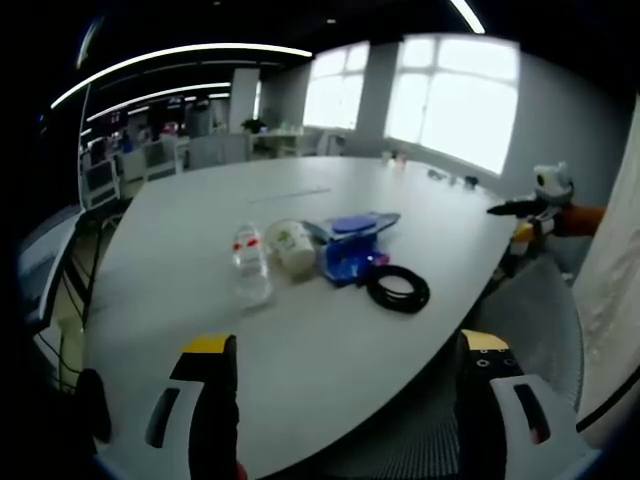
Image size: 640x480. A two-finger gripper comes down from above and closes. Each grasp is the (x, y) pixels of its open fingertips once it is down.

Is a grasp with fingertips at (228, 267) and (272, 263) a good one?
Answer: Yes

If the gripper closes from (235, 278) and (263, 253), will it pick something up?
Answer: No

